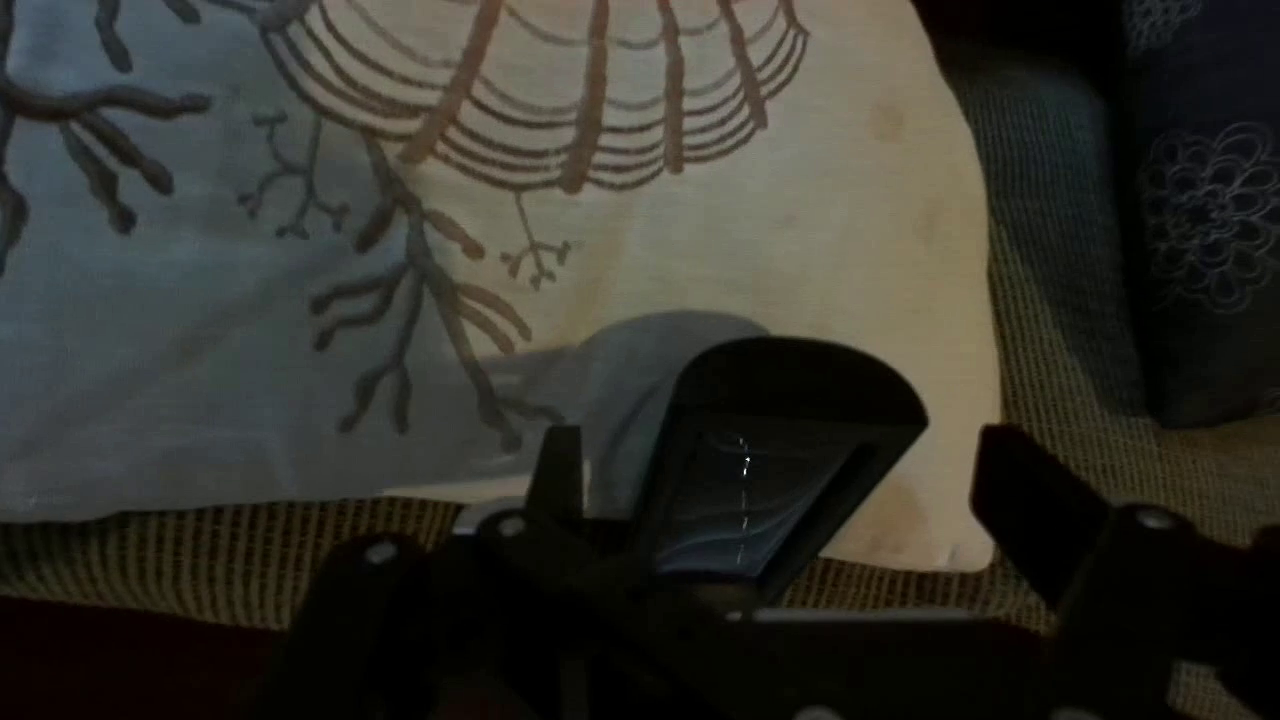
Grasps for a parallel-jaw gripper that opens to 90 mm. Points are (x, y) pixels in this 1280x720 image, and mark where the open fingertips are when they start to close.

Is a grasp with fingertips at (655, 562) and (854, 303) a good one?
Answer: No

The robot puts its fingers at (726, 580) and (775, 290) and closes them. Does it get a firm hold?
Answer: No

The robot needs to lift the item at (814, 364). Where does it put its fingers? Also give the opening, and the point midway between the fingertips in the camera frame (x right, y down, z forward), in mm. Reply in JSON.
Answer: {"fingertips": [[609, 381], [891, 352]], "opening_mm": 79, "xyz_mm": [29, 0, 188]}

